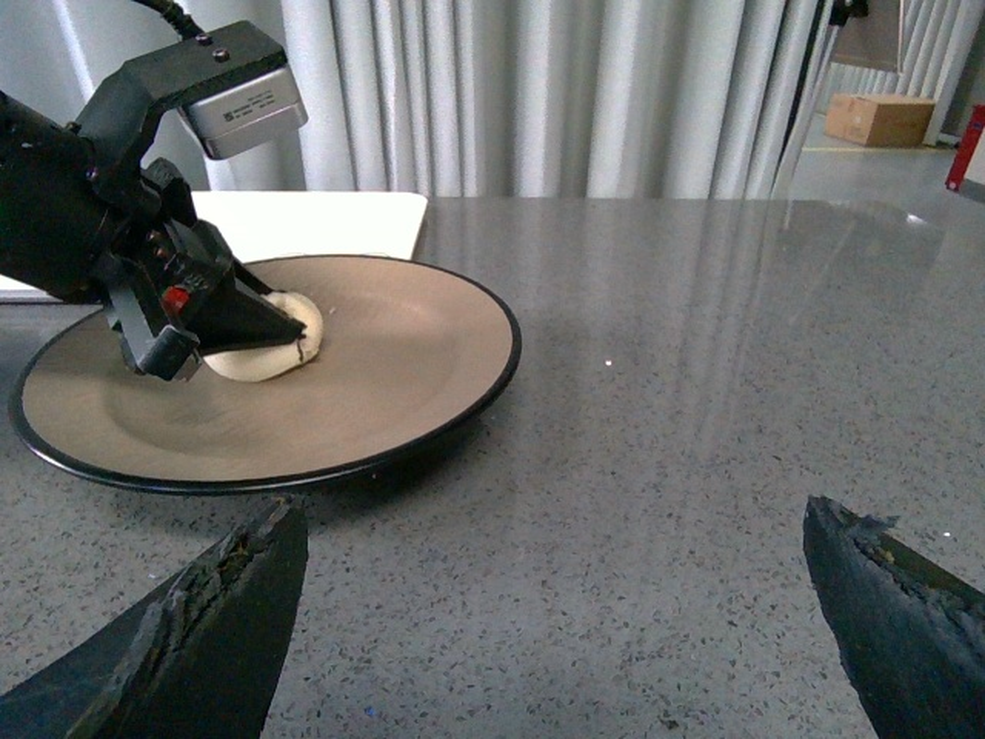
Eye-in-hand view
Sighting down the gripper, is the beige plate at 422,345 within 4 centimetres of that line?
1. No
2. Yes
1

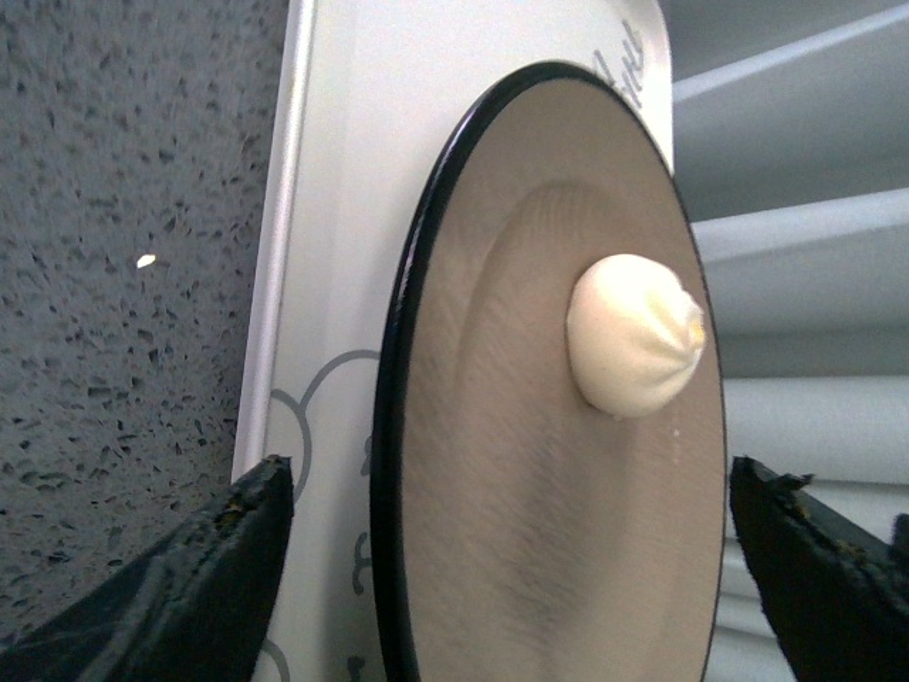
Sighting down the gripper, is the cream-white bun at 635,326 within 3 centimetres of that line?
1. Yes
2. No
2

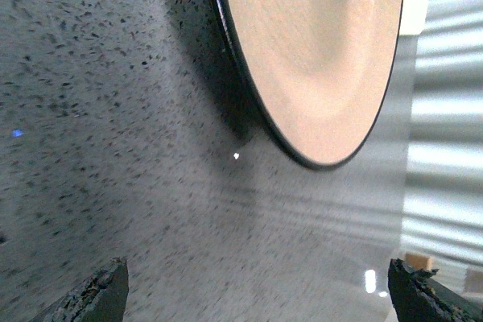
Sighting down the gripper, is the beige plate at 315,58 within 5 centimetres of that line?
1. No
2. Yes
1

